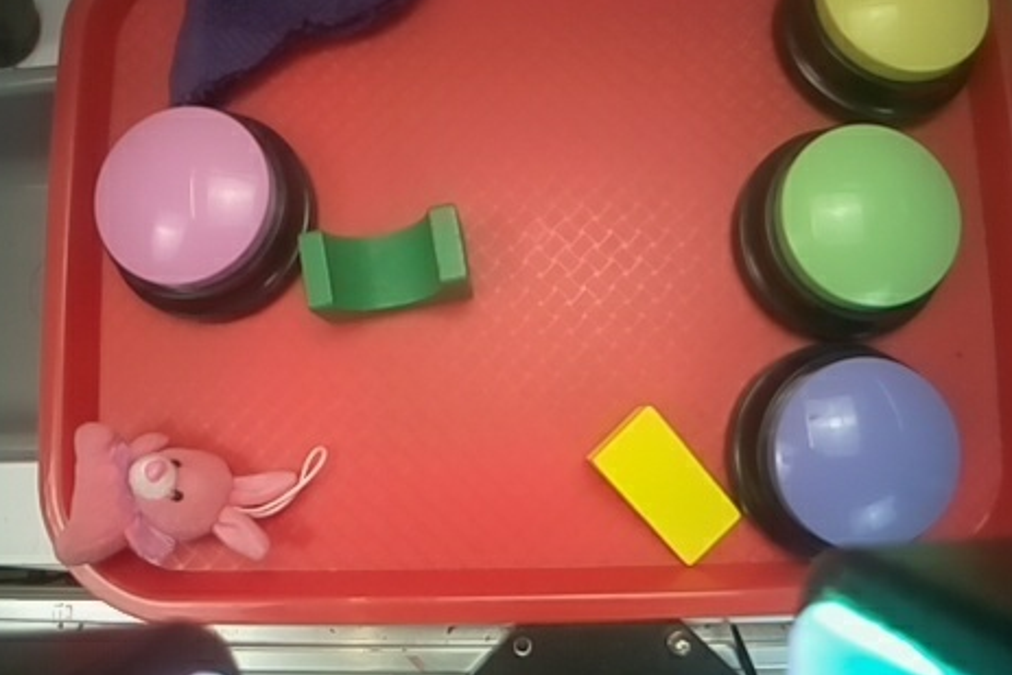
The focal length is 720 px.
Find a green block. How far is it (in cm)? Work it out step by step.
Location: (383, 265)
Opposite edges: (302, 279), (464, 250)
Span in the image = √((464 - 302)² + (279 - 250)²) = 165 px
True span ≈ 6.0 cm
Depth = focal length × true span / span in the image = 720 × 6.0 / 165 = 26.2 cm
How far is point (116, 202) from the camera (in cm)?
26.3
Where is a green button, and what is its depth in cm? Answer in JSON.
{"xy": [864, 221], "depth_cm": 26.2}
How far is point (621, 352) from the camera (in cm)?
29.5
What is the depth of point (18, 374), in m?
0.299
